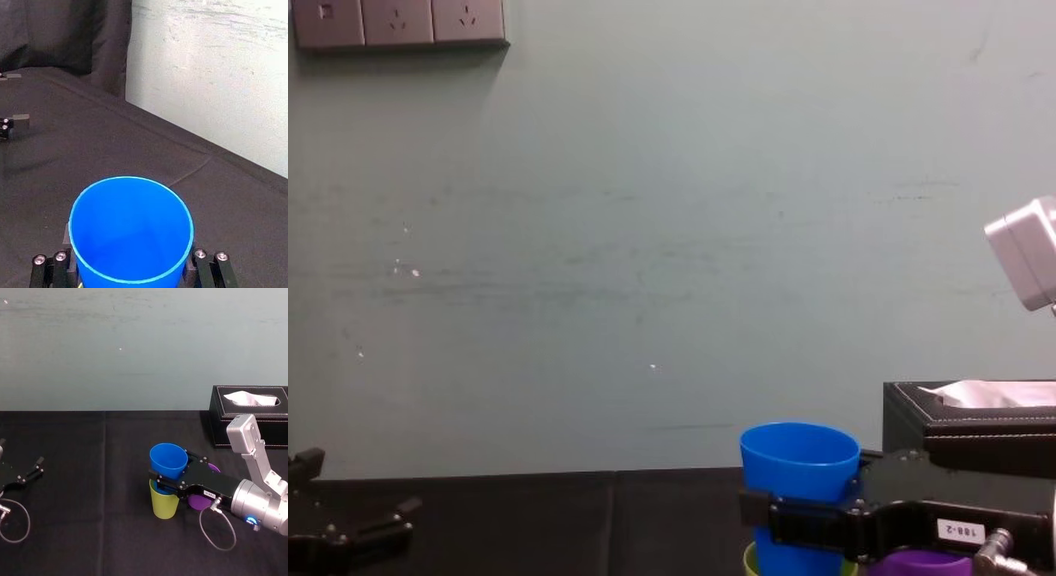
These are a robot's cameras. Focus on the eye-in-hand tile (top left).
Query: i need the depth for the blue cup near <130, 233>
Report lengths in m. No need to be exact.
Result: 0.19 meters
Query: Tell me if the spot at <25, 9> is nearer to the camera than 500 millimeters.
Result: no
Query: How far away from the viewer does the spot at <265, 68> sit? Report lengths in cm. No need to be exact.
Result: 70 centimeters
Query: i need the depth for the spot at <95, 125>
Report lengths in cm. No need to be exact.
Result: 55 centimeters
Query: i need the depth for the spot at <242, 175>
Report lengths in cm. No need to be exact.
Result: 45 centimeters
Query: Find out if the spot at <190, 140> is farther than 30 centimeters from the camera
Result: yes
